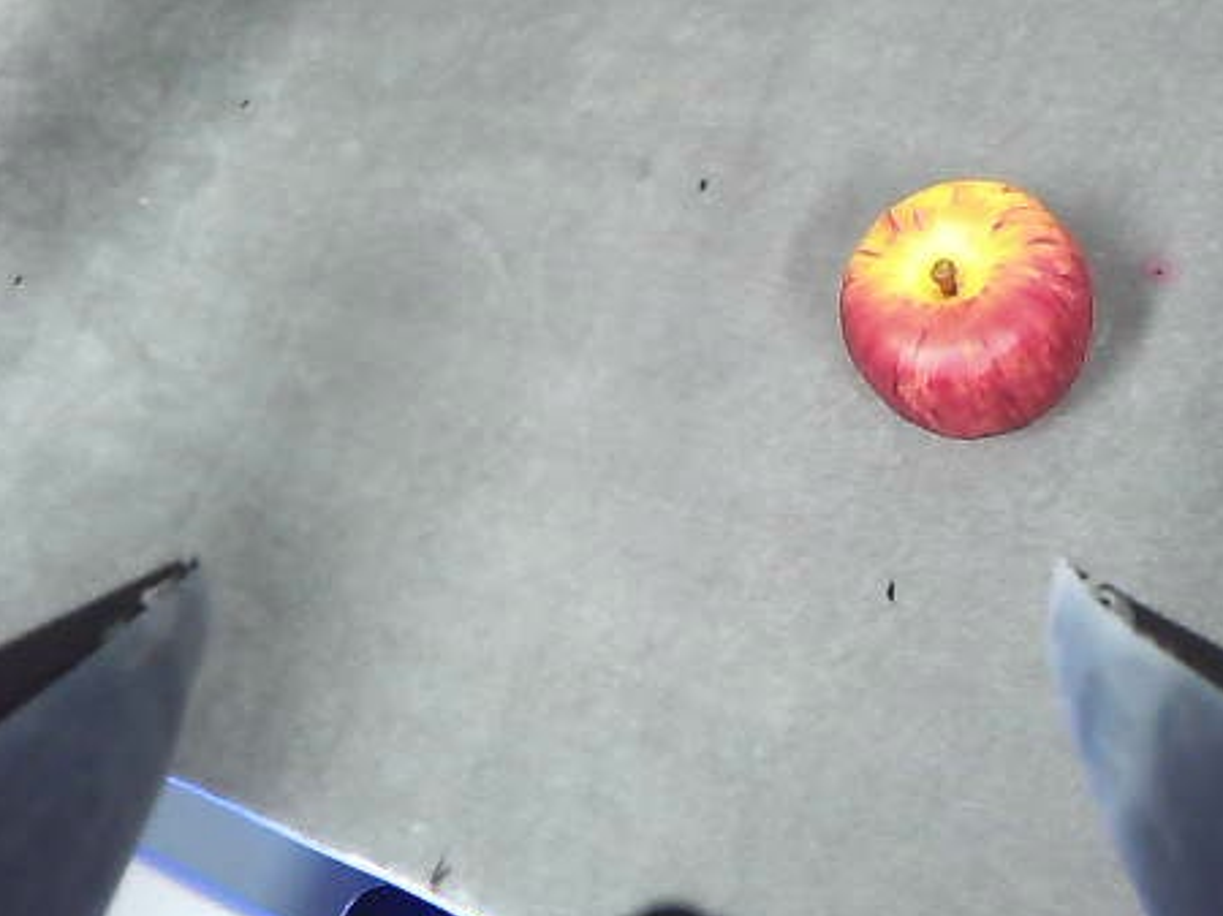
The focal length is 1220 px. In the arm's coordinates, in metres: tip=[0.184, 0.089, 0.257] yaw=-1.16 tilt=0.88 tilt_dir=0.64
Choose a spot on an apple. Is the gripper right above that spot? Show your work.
Apple: pixel (966, 308)
Where the gripper would land: (879, 841)
Offset right in the picture ≈ 0.041 m
Offset up in the picture ≈ 0.128 m
Picture right, in the arm's axes = (cos(yaw), sin(yaw)) = (cos(-1.16), sin(-1.16)) = (0.399, -0.917)
Picture up, in the arm's axes = (-sin(yaw), cos(yaw)) = (0.917, 0.399)
Move = offset right · picture right + offset up · picture up = 0.041 · (0.399, -0.917) + 0.128 · (0.917, 0.399) = (0.134, 0.013) m
Target = tip + move = (0.184, 0.089) + (0.134, 0.013) = (0.318, 0.102) m
Length of the move = √(0.134² + 0.013²) = 0.135 m
Lined up (within 0.02 m)? 0.135 ≥ 0.02, so no
